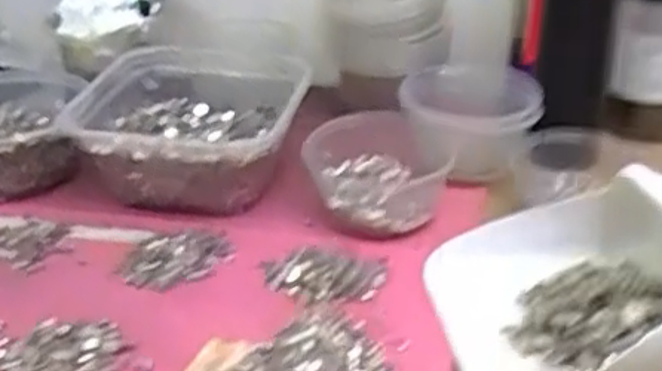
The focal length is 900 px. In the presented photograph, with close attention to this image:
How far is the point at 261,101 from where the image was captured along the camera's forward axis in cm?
78.9

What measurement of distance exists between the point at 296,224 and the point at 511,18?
30.4 cm

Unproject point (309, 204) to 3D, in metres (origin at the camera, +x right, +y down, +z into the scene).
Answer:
(-0.017, 0.015, 0.740)

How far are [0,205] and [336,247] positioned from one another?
0.898 feet

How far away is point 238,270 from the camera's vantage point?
2.130 ft

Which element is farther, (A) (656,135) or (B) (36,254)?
(A) (656,135)

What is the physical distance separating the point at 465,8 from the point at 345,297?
35.6 cm

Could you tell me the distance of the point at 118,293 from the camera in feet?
2.050

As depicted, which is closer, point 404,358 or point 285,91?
point 404,358

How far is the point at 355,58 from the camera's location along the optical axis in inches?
32.30

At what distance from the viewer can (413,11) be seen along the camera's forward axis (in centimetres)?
81.0

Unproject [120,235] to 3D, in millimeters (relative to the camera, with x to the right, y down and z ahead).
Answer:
(-159, 38, 699)

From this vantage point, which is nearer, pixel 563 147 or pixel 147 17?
pixel 563 147

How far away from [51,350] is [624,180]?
388mm

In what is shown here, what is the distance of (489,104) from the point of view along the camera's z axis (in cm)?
74.5

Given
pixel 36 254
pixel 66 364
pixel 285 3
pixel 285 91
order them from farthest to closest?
pixel 285 3, pixel 285 91, pixel 36 254, pixel 66 364

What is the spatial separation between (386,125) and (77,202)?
25.3cm

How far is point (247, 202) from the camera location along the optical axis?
0.705 m

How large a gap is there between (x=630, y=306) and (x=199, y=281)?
29.2cm

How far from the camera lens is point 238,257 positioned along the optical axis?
65.4cm

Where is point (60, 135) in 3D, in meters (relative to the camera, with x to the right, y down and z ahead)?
(-0.206, -0.038, 0.701)

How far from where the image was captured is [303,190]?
75.5 centimetres

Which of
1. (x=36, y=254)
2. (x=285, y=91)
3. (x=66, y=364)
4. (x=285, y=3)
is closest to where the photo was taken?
(x=66, y=364)
